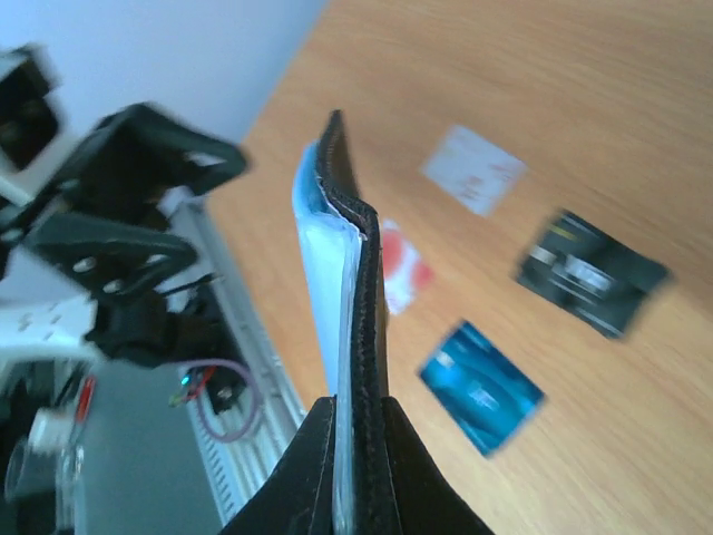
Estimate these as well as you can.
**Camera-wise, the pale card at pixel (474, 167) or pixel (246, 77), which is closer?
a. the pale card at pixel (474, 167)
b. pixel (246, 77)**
a

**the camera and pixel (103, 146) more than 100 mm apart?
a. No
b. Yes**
b

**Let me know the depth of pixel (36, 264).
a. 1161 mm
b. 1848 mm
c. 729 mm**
c

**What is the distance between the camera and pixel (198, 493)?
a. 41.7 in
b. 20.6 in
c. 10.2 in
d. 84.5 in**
b

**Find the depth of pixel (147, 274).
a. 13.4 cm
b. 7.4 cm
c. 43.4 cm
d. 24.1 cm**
d

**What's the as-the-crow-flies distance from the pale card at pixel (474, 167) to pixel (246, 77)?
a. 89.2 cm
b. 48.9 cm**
b

